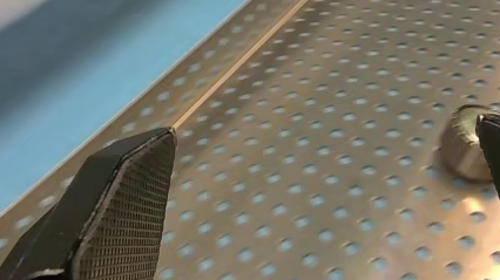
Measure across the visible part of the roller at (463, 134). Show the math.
Real span: about 4.0 cm
Edges: (463, 178), (464, 105)
Span in the image = sqrt((464 - 463)^2 + (178 - 105)^2) = 73 px
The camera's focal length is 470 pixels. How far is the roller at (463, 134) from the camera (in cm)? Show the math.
Depth = focal length * real span / span in the image = 470 * 4.0 / 73 = 25.8 cm
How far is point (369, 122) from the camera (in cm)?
28.1
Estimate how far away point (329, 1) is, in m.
0.37
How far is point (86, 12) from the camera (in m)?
0.46
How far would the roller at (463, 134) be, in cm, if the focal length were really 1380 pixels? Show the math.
Depth = focal length * real span / span in the image = 1380 * 4.0 / 73 = 75.6 cm
